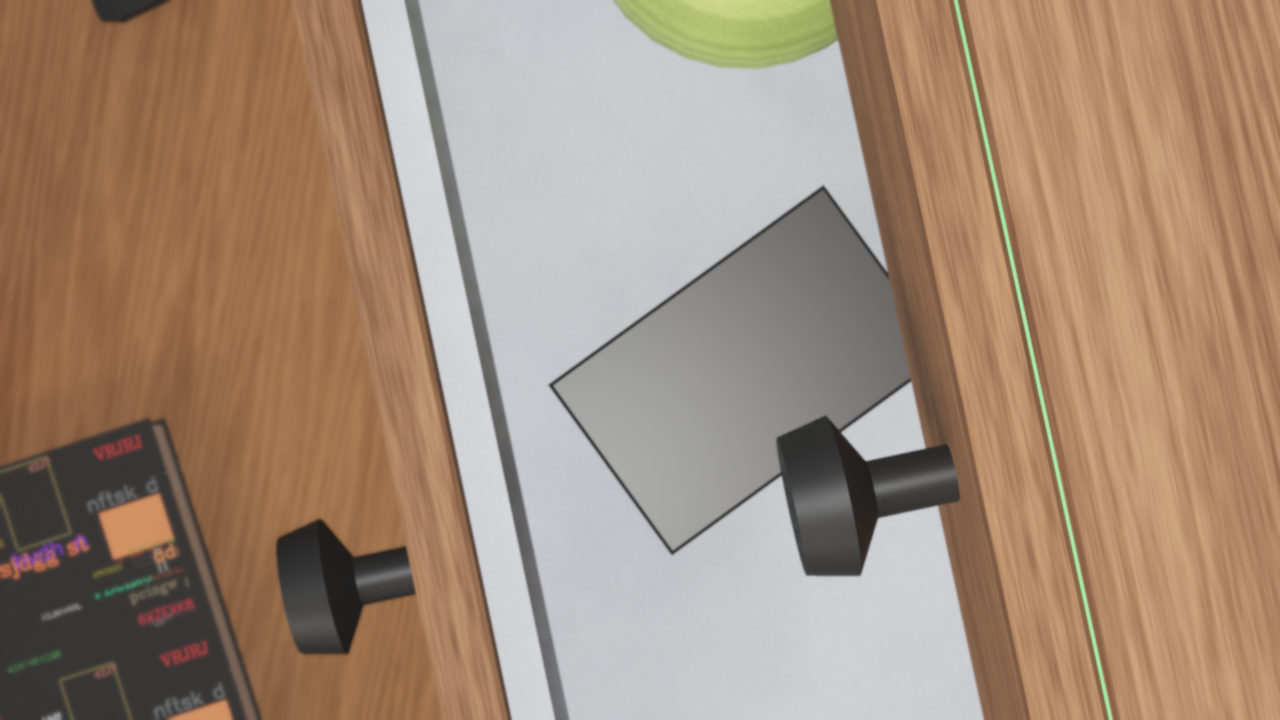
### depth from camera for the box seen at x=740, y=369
20.4 in

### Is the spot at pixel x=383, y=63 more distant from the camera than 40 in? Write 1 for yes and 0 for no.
0

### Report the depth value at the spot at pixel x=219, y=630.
30.8 in

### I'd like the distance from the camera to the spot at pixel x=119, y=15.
31.3 in

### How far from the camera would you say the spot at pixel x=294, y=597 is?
19.7 in

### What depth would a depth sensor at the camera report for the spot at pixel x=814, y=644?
21.5 in

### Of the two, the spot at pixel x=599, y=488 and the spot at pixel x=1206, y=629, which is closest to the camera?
the spot at pixel x=1206, y=629

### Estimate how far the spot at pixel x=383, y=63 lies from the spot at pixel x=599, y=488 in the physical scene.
4.2 in

